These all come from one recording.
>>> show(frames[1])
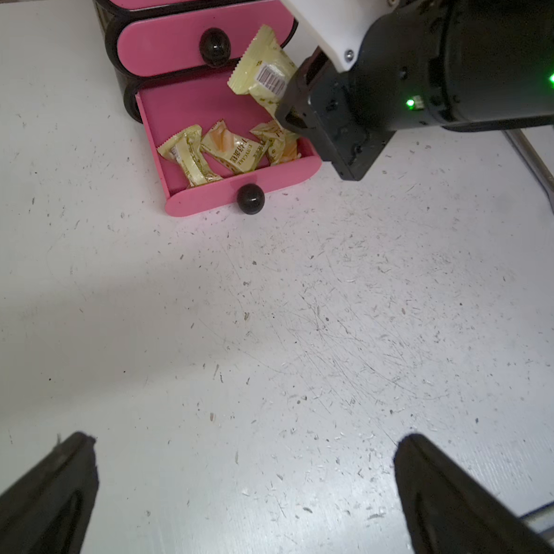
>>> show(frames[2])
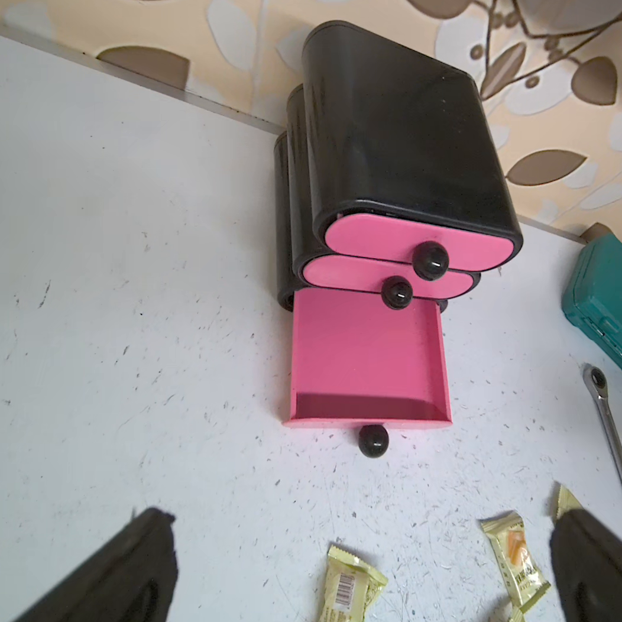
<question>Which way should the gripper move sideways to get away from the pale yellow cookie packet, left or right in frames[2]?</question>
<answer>Left.</answer>
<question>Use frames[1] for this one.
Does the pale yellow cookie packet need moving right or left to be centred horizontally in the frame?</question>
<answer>Right.</answer>
